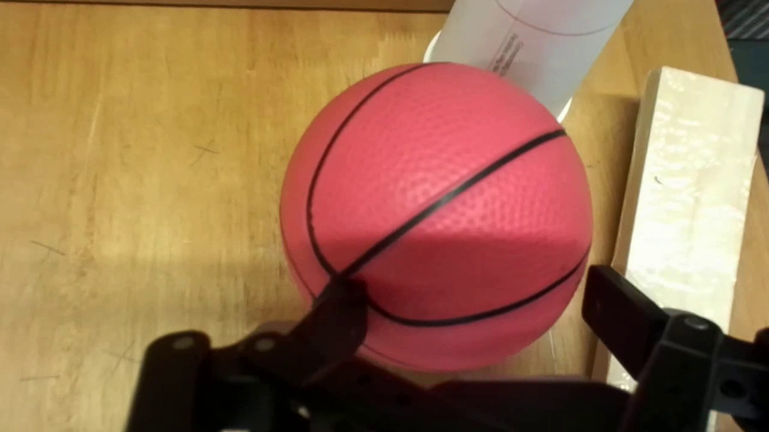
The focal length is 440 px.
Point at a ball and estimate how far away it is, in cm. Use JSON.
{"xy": [436, 194], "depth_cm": 13.1}
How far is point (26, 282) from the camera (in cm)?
21.9
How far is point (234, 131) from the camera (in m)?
0.246
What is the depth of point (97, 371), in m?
0.212
